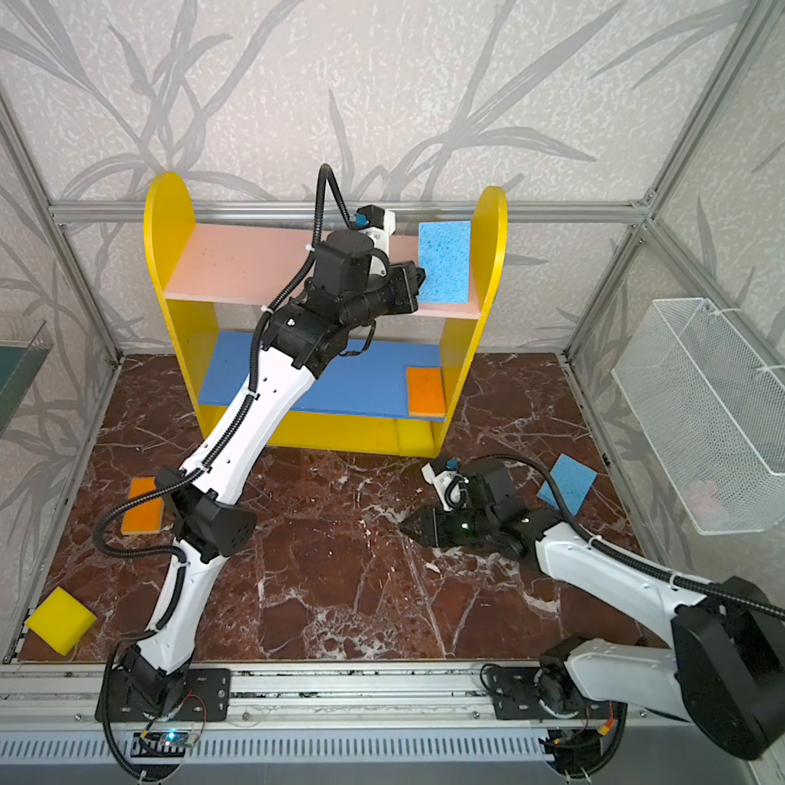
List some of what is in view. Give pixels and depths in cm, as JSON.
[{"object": "yellow orange sponge", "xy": [424, 385], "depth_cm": 95.9}, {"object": "white wire mesh basket", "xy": [736, 446], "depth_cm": 64.2}, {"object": "yellow sponge", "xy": [61, 620], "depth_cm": 80.9}]
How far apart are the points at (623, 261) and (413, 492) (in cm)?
67.5
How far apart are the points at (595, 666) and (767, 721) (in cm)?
20.3
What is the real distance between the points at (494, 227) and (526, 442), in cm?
56.7
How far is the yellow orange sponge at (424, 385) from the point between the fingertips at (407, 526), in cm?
27.7
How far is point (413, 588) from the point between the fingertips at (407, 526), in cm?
11.1
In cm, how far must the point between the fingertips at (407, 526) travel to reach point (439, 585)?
12.2
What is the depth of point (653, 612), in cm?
47.8
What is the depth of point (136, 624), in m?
0.823
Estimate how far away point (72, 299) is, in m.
1.094
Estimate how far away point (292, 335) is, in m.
0.558
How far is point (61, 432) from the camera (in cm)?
105.3
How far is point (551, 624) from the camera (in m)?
0.827
